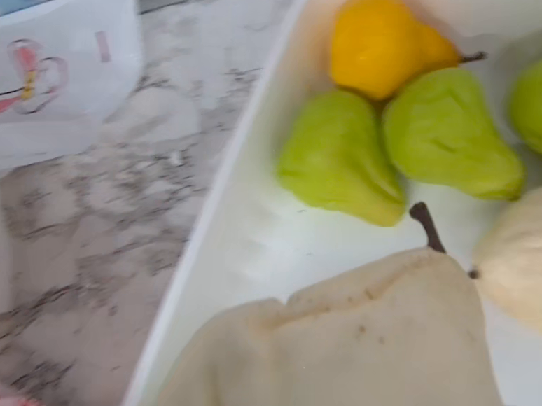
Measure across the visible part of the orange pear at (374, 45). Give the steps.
Actual size ≈ 6.5 cm
Endpoints: (328, 69), (424, 20)
Apparent size = √((424 − 328)² + (69 − 20)²) = 108 px
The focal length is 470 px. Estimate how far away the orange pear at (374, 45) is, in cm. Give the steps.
Distance from the camera = focal length × actual size ÷ apparent size = 470 × 6.5 ÷ 108 = 28.3 cm
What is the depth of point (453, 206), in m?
0.307
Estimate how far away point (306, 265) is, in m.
0.323
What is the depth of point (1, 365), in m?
0.361
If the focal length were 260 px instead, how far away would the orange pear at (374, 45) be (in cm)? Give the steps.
Distance from the camera = focal length × actual size ÷ apparent size = 260 × 6.5 ÷ 108 = 15.6 cm
